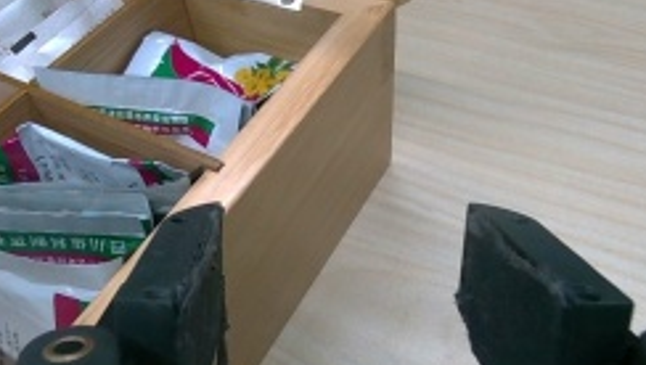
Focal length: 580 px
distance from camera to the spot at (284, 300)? Close to 186 millimeters.
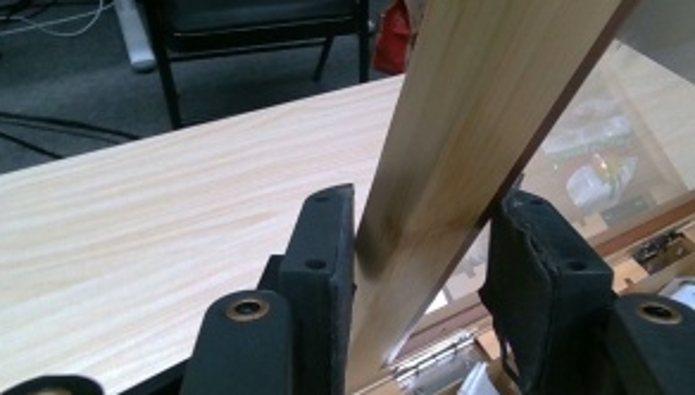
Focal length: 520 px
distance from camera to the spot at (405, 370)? Close to 195 millimeters.
